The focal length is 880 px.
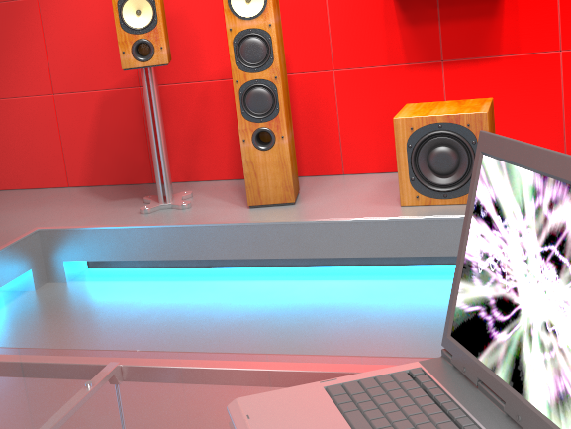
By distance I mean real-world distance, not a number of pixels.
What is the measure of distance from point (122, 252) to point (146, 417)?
2.75 meters

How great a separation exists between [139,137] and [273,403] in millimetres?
3573

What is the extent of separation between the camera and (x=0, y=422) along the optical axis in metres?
1.06

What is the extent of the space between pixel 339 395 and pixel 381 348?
1.88 m

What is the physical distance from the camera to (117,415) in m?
1.05

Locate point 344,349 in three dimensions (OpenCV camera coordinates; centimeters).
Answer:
(19, 43, 287)

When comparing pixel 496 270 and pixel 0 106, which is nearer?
pixel 496 270

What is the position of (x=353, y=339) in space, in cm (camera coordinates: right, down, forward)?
(22, 41, 294)

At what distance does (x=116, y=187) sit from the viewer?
4.50 m

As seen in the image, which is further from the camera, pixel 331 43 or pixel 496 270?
pixel 331 43

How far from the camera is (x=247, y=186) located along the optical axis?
373cm

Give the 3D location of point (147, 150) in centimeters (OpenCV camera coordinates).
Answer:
(-70, -33, 445)

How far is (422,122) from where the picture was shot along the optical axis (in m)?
3.41

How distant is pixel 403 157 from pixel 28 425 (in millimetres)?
2582

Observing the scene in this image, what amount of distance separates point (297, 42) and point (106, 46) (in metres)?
1.00

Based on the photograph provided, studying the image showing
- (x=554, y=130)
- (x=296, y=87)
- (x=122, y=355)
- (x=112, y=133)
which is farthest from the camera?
(x=112, y=133)

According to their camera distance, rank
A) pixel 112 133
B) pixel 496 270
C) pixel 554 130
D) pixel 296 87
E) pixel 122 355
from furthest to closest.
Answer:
pixel 112 133 → pixel 296 87 → pixel 554 130 → pixel 122 355 → pixel 496 270

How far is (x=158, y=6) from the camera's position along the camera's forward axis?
3673 mm

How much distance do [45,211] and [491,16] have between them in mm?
2233

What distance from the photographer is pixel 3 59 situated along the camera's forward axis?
4.54m

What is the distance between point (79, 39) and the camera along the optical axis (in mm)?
4384

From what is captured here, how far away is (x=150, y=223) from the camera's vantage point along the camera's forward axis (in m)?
3.70

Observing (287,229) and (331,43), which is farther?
(331,43)
